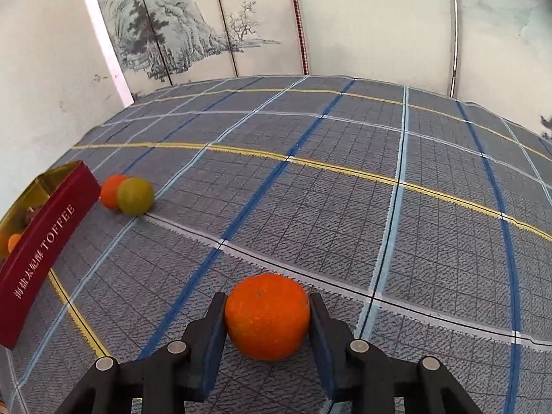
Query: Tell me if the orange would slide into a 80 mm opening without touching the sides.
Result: Yes.
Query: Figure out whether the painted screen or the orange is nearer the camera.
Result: The orange.
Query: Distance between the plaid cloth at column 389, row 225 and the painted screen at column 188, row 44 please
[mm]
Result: Around 1397 mm.
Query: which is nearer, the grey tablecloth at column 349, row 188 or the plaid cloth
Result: The plaid cloth.
